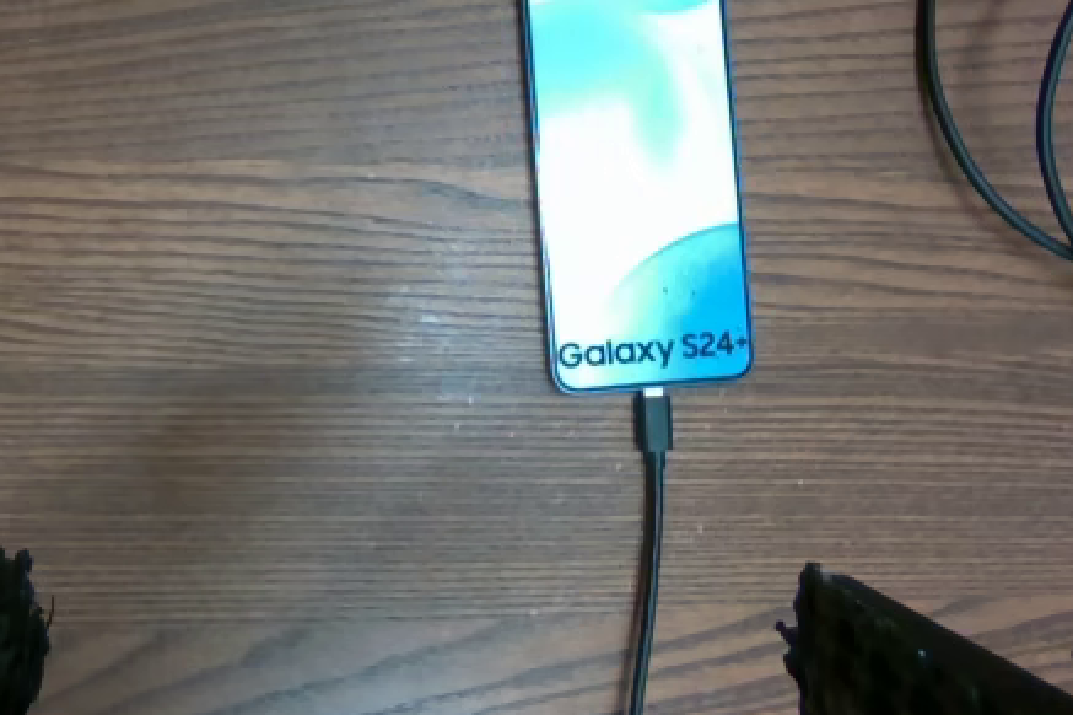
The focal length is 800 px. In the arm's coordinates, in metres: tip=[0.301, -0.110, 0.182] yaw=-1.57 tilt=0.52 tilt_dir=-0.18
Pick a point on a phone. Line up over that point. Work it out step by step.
Phone: at (622, 13)
Going straight down, the gripper lands at: (363, 449)
Offset right in the picture ≈ 0.090 m
Offset up in the picture ≈ 0.159 m
Picture right, in the arm's axes = (cos(yaw), sin(yaw)) = (cos(-1.57), sin(-1.57)) = (0.001, -1.000)
Picture up, in the arm's axes = (-sin(yaw), cos(yaw)) = (1.000, 0.001)
Move = offset right × picture right + offset up × picture up = 0.090 × (0.001, -1.000) + 0.159 × (1.000, 0.001) = (0.159, -0.090) m
Goal = tip + move = (0.301, -0.110) + (0.159, -0.090) = (0.460, -0.200) m
Length of the move = √(0.159² + (-0.090)²) = 0.183 m
Lined up before moving (within 0.02 m)? 0.183 ≥ 0.02, so no
